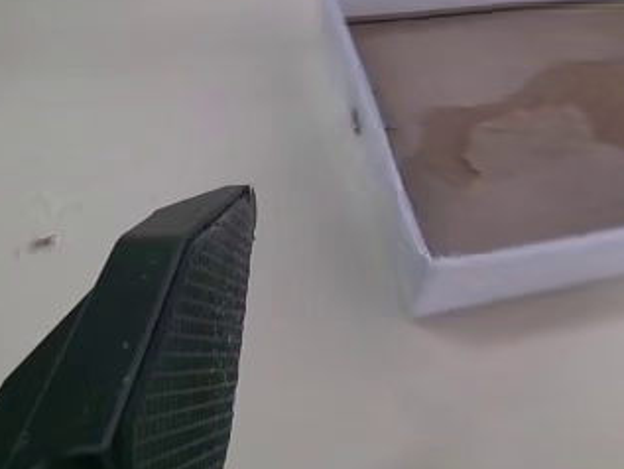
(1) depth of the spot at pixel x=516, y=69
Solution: Looks like 8.3 inches.
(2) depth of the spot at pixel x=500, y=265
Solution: Looks like 6.1 inches.
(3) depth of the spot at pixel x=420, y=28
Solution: Looks like 8.5 inches.
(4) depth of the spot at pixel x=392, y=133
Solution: Looks like 7.7 inches.
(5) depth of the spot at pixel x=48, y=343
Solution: Looks like 2.7 inches.
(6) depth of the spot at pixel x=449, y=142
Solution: Looks like 7.7 inches.
